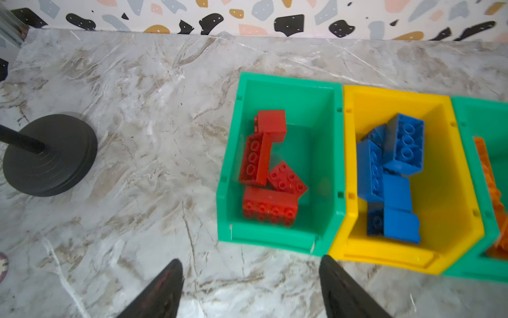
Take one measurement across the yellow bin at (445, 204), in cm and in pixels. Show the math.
Physical size ≈ 18.2 cm
Edge pixels: (404, 268), (419, 93)
Size in the image = √((419 - 404)² + (268 - 93)²) = 176 px
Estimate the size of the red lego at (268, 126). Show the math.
Physical size ≈ 4.3 cm
Edge pixels: (254, 127), (286, 126)
Size in the image = √((286 - 254)² + (127 - 126)²) = 32 px
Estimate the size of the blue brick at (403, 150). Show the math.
Physical size ≈ 6.9 cm
Edge pixels: (402, 174), (405, 115)
Size in the image = √((405 - 402)² + (174 - 115)²) = 59 px
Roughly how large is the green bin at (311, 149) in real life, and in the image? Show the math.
Physical size ≈ 18.1 cm
Edge pixels: (274, 247), (300, 79)
Size in the image = √((300 - 274)² + (247 - 79)²) = 170 px
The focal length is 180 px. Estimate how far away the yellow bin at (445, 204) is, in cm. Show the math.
Depth = focal length · physical size / size in the image = 180 · 18.2 / 176 = 18.6 cm
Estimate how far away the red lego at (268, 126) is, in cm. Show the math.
Depth = focal length · physical size / size in the image = 180 · 4.3 / 32 = 24.2 cm
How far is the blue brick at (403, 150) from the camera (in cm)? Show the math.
Depth = focal length · physical size / size in the image = 180 · 6.9 / 59 = 21.1 cm
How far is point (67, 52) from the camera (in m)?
0.32
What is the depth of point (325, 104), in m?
0.22
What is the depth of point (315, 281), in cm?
21.6
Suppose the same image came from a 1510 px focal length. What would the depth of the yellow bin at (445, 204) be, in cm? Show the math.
Depth = focal length · physical size / size in the image = 1510 · 18.2 / 176 = 156.1 cm
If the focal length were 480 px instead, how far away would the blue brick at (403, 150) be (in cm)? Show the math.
Depth = focal length · physical size / size in the image = 480 · 6.9 / 59 = 56.1 cm
